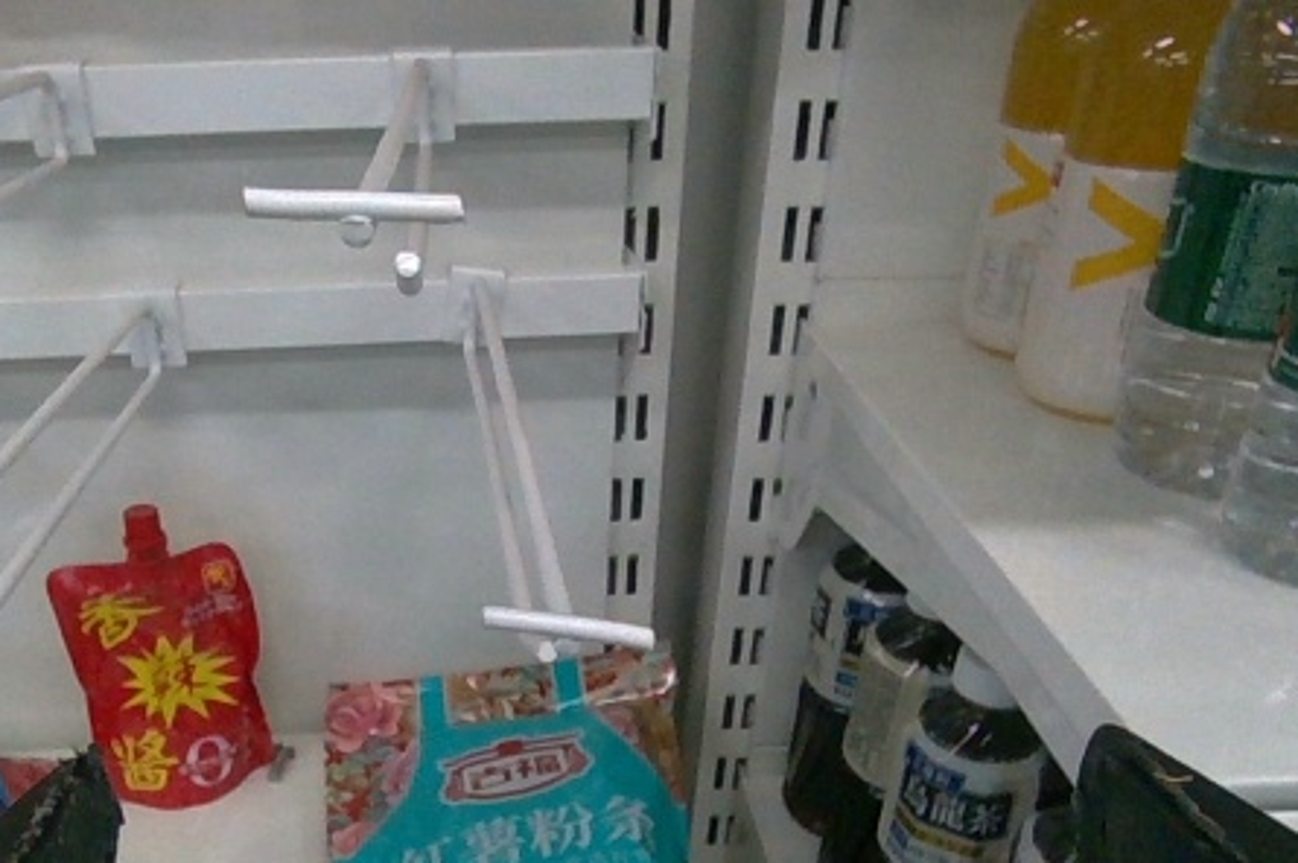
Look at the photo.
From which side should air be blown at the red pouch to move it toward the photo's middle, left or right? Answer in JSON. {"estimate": "left"}
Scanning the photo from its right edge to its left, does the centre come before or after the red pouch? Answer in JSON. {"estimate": "before"}
